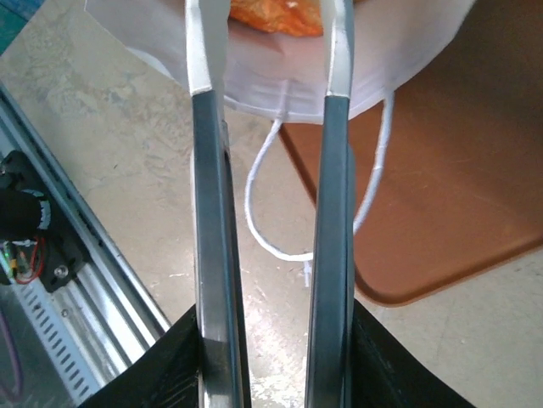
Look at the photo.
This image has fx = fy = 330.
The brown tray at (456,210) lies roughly 253 mm from the fingertips.
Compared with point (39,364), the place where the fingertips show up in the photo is higher.
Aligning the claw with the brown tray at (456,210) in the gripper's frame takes 158 mm right and 67 mm down.
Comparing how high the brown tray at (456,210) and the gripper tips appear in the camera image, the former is higher.
